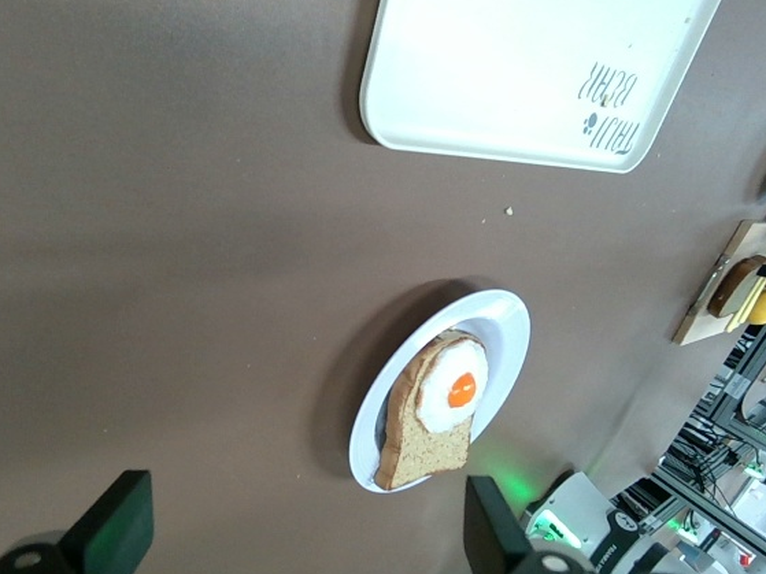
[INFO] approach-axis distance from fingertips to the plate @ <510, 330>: 13 inches
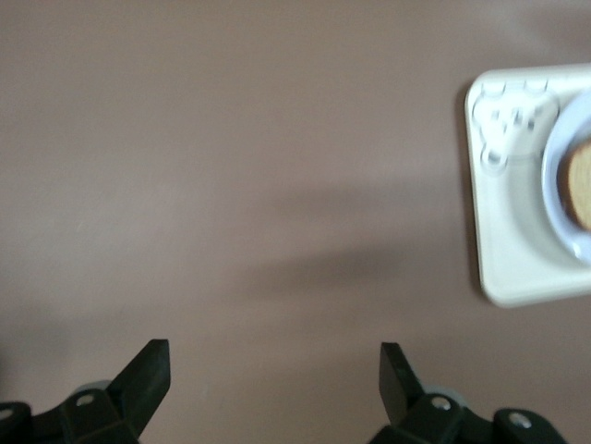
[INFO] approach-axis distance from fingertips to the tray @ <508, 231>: 11 inches
